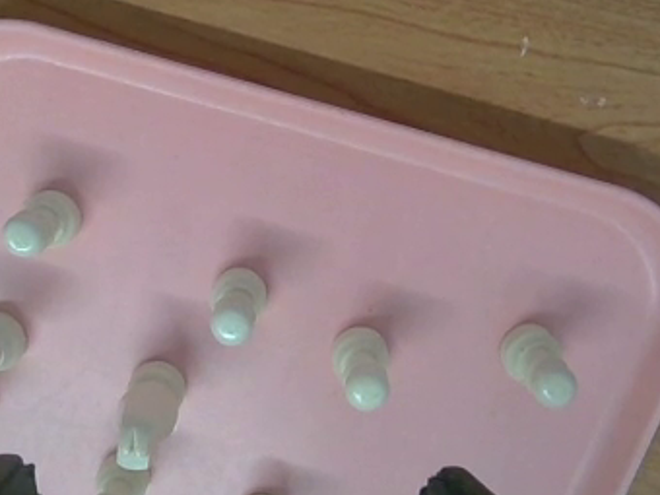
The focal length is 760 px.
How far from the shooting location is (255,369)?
0.222 metres

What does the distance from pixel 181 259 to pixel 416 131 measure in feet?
0.240

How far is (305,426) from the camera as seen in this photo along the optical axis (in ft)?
0.745

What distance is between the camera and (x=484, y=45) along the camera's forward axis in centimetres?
20.4

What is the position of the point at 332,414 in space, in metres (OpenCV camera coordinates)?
(0.000, 0.049, 0.226)

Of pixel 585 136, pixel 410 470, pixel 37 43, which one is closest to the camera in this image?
pixel 37 43

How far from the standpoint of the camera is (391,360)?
0.222 meters

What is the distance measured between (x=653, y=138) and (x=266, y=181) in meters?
0.102

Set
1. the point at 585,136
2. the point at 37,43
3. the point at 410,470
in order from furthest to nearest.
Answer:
the point at 410,470, the point at 585,136, the point at 37,43

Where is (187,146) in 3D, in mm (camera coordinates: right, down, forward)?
(-39, -28, 204)

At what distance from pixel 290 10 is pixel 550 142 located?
7.7 centimetres

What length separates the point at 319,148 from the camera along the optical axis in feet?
0.675

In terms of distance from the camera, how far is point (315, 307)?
21.8 cm

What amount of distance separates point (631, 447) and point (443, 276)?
6.9cm

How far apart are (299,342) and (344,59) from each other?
0.263 feet

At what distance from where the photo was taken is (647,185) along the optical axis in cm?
21.5

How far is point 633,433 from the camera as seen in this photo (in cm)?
22.1

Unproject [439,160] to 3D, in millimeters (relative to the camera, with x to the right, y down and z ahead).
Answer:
(28, -23, 204)

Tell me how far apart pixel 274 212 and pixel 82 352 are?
0.071m

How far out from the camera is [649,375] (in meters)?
0.219

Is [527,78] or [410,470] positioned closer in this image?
[527,78]

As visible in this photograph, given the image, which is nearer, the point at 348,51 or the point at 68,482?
the point at 348,51

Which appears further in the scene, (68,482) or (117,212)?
(68,482)
